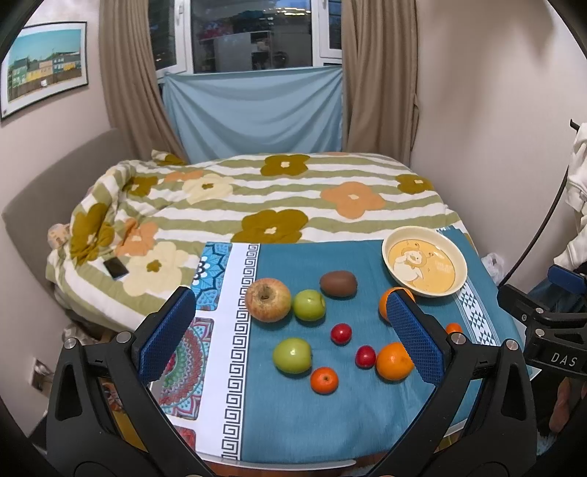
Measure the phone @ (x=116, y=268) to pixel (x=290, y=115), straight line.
1423 mm

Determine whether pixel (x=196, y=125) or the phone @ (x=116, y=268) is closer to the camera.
the phone @ (x=116, y=268)

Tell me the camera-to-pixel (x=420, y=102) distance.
1182 mm

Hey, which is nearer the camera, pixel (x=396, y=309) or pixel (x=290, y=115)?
pixel (x=396, y=309)

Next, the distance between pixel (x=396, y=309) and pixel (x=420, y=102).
1608 mm

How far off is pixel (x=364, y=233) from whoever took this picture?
812 mm

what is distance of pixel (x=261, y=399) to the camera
242 mm

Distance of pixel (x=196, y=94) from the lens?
1308 mm

